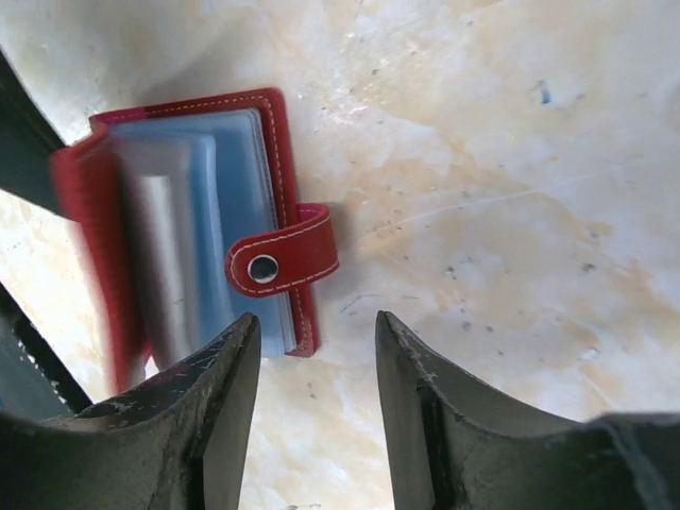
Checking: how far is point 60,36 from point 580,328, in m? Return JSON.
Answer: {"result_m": 0.220}
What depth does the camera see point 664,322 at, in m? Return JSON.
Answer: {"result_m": 0.139}
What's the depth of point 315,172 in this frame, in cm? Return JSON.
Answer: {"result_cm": 16.1}
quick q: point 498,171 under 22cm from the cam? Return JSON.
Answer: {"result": true}
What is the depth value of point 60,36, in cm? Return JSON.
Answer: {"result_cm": 17.8}
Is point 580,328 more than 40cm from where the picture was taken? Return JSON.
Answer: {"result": false}
